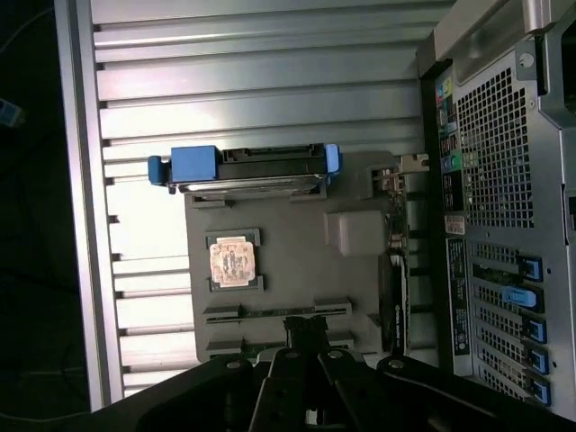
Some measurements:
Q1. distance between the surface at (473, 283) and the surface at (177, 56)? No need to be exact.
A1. 15 inches

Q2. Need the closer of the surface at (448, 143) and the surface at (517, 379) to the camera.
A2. the surface at (517, 379)

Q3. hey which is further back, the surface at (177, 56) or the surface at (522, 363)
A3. the surface at (177, 56)

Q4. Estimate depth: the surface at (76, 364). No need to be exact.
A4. 47 inches

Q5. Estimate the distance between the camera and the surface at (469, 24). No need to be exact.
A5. 10 inches

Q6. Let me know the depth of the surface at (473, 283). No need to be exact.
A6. 14 inches

